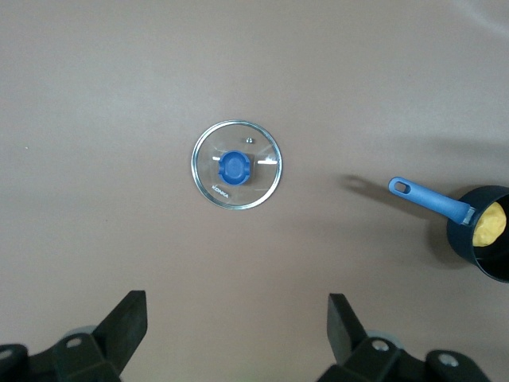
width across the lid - 7 in
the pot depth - 22 in
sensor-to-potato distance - 22 in
